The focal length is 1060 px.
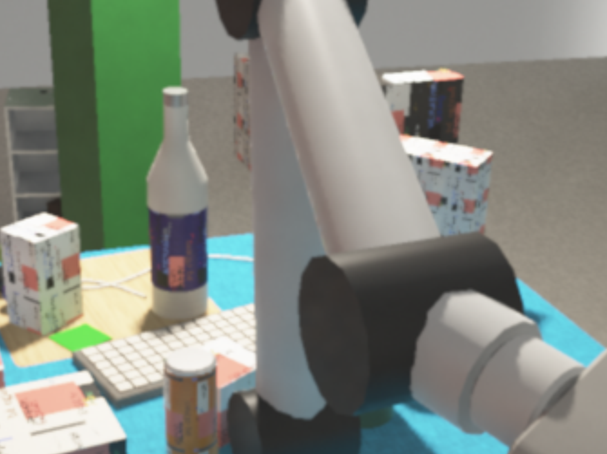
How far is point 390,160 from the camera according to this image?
25.77 inches

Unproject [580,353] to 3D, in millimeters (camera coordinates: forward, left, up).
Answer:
(1355, -361, -165)

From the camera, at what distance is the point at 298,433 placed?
0.946 meters

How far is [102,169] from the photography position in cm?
238.8

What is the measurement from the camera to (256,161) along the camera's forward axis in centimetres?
89.0

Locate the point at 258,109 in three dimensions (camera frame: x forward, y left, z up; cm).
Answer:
(87.1, 3.7, 9.6)

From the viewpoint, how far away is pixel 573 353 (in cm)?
135.5

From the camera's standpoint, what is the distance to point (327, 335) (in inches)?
23.21

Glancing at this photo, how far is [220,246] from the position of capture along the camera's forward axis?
164.3 centimetres

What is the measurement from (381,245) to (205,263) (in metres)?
0.832

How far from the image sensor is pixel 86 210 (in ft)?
8.757

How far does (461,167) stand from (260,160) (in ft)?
1.811

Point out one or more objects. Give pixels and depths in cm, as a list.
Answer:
- box [42, 274]: 133.8 cm
- can [191, 415]: 104.8 cm
